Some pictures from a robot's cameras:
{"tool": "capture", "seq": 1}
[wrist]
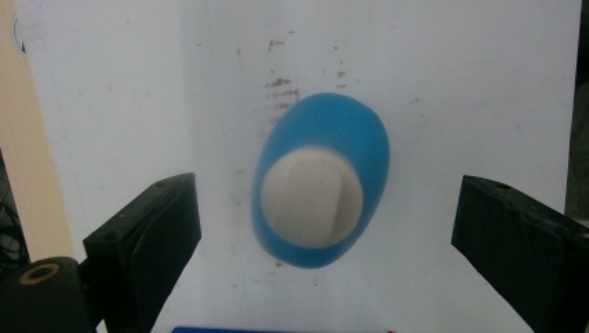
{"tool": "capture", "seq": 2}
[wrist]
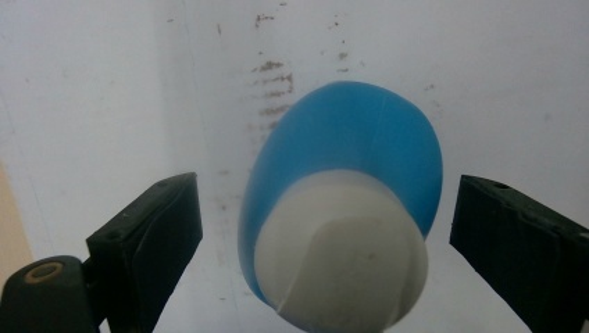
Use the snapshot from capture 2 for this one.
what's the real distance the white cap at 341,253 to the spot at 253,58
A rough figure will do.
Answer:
21 cm
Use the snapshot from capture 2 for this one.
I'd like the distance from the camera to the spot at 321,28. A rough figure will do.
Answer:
22 cm
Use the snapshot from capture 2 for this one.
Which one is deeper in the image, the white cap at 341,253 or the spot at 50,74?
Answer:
the spot at 50,74
